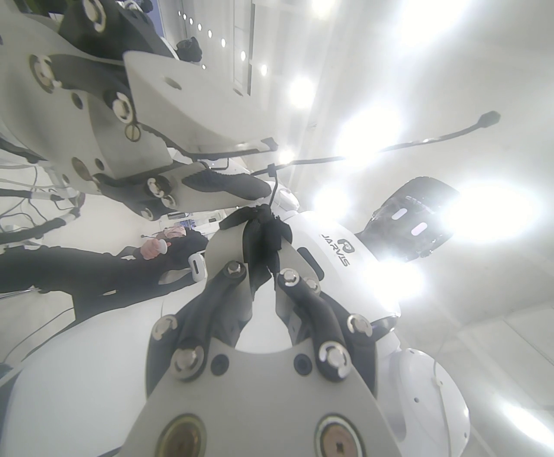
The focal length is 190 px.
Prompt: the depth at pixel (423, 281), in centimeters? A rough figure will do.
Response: ~357 centimeters

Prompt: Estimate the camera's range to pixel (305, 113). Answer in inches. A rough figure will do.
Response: ~174 inches

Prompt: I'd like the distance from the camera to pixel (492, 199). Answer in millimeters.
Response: ~2681 millimeters

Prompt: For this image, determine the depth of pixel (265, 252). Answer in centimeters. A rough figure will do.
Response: ~12 centimeters

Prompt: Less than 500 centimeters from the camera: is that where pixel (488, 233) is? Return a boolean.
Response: True

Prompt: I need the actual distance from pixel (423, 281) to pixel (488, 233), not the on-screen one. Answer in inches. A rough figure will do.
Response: ~50 inches

